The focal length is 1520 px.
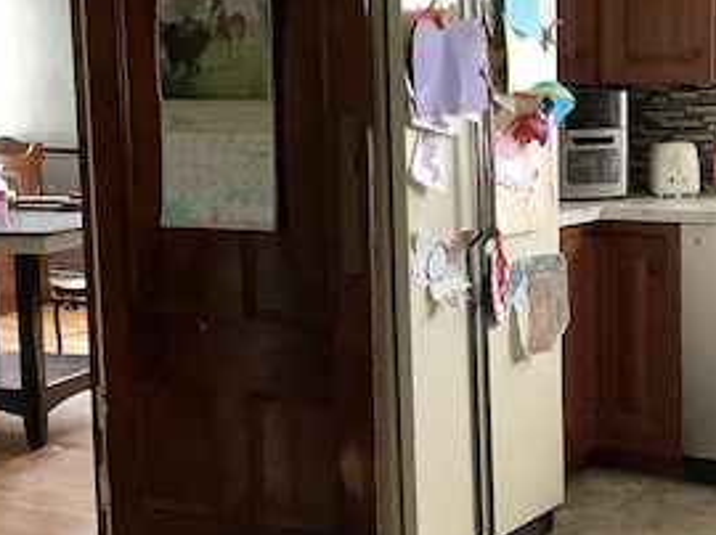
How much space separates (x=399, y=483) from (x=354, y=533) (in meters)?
0.16

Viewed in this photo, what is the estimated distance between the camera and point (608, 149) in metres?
4.90

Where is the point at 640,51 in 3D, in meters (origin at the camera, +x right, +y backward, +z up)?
(0.92, -4.92, 0.71)

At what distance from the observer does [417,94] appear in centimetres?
345

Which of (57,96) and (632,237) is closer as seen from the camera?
(632,237)

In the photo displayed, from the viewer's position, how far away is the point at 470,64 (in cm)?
361

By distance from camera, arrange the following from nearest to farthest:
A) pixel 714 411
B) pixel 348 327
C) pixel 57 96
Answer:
pixel 348 327, pixel 714 411, pixel 57 96

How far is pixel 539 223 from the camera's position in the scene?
13.1ft

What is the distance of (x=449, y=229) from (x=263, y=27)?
2.13 feet

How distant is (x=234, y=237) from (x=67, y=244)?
167 cm

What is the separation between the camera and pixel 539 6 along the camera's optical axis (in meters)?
3.92

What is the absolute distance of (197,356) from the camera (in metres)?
3.74

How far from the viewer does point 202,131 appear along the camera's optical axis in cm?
360

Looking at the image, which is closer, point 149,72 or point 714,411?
point 149,72

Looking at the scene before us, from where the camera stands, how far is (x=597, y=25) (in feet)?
16.3

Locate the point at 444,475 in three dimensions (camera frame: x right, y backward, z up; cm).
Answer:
(21, -370, -51)

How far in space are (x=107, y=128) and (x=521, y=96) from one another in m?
1.04

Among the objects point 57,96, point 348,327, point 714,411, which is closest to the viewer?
point 348,327

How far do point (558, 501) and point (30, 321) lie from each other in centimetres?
206

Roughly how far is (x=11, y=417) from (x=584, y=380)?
240 centimetres

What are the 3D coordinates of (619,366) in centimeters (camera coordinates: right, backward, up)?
(83, -481, -32)

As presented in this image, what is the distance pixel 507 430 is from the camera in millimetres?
3927

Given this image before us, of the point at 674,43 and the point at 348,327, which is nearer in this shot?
the point at 348,327
